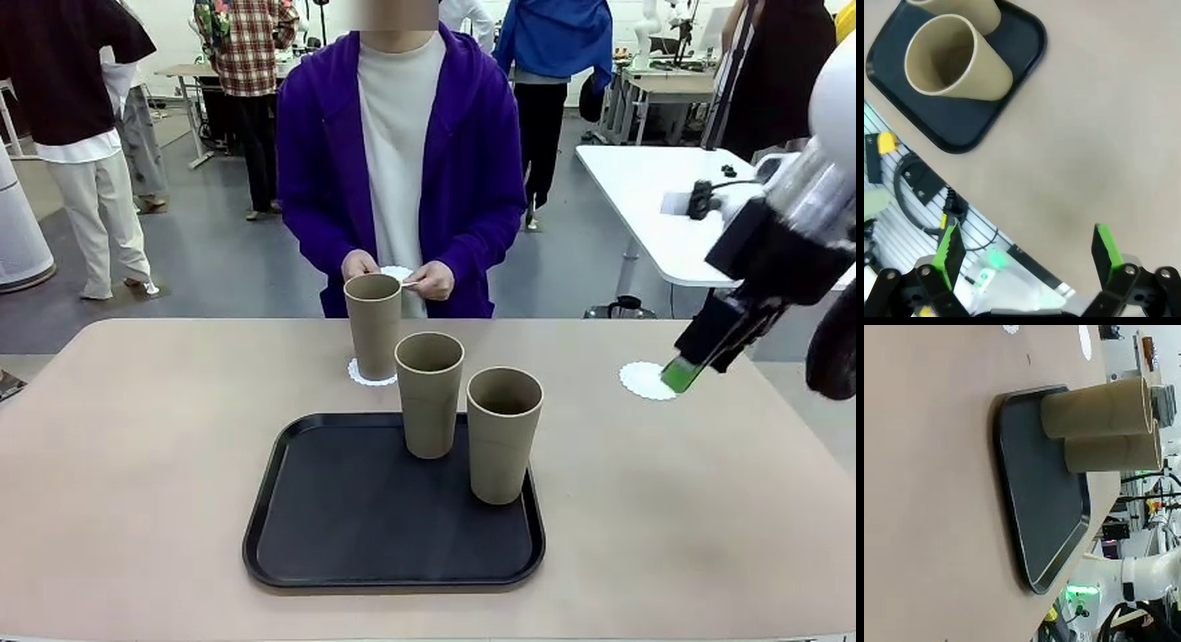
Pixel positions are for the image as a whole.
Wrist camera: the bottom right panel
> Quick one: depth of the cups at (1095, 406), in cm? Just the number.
66.8
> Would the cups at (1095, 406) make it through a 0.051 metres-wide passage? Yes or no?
no
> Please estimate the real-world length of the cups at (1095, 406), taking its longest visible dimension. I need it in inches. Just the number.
6.3
